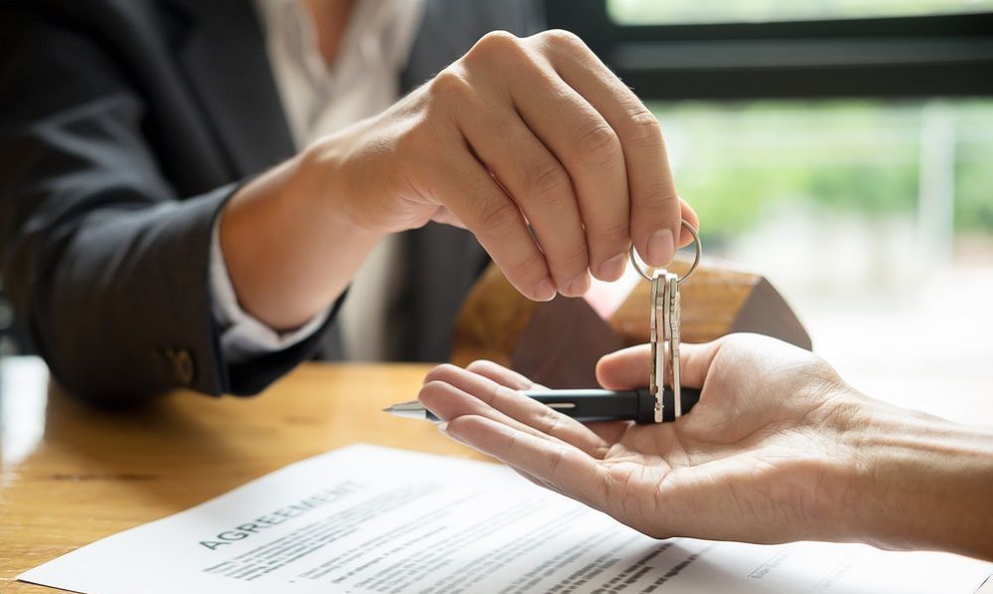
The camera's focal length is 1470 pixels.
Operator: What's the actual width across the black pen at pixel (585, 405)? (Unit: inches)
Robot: That'd be about 0.4 in.
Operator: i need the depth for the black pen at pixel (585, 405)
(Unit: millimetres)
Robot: The camera is 539 mm from the black pen at pixel (585, 405).
